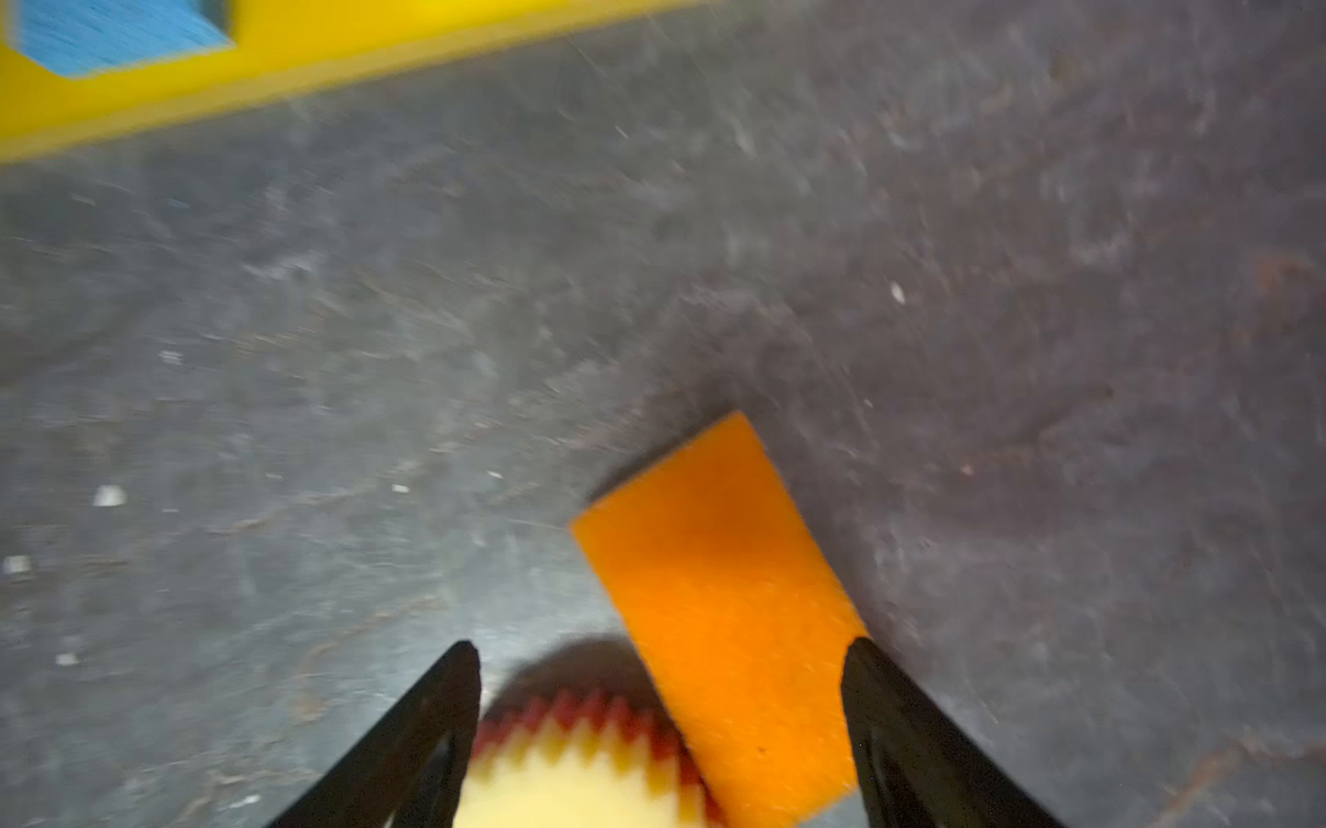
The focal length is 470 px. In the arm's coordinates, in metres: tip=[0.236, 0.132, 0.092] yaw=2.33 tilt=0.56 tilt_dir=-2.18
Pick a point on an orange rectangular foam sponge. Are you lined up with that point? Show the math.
Orange rectangular foam sponge: pixel (743, 625)
Going straight down, the gripper lands at: (673, 579)
Error right in the image ≈ 0.023 m
Error up in the image ≈ -0.014 m
Image right, in the arm's axes = (cos(yaw), sin(yaw)) = (cos(2.33), sin(2.33)) = (-0.688, 0.725)
Image up, in the arm's axes = (-sin(yaw), cos(yaw)) = (-0.725, -0.688)
Move = error right * image right + error up * image up = 0.023 * (-0.688, 0.725) + (-0.014) * (-0.725, -0.688) = (-0.006, 0.026) m
Goal = tip + move = (0.236, 0.132) + (-0.006, 0.026) = (0.230, 0.158) m
Distance to move = sqrt((-0.006)^2 + 0.026^2) = 0.027 m
Lined up (within 0.02 m)? 0.027 >= 0.02, so no
